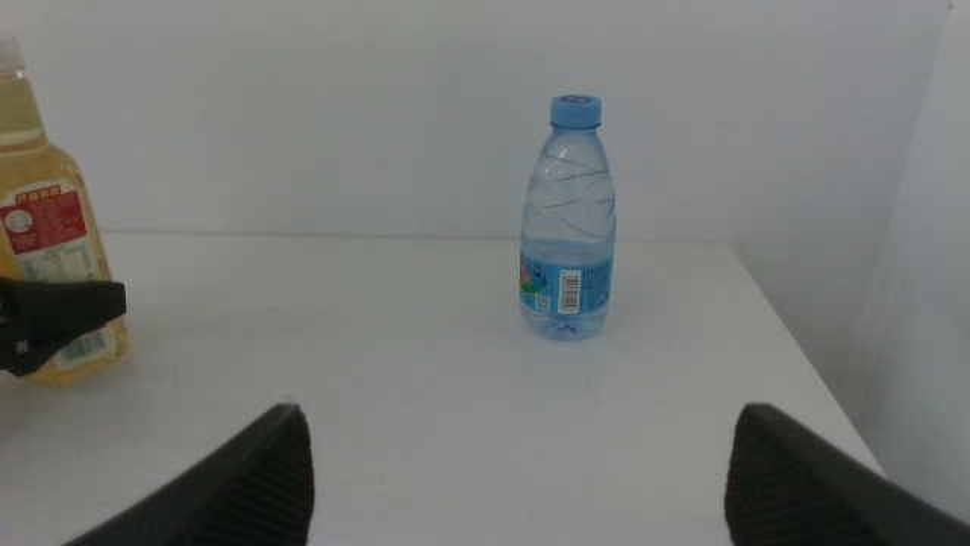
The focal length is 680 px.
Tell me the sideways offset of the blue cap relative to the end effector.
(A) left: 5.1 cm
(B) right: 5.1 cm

B

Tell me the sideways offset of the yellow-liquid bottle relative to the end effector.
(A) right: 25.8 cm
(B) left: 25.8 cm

B

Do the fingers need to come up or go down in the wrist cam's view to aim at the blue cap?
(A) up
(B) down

A

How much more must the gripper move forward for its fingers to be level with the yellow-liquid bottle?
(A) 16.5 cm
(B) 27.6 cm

B

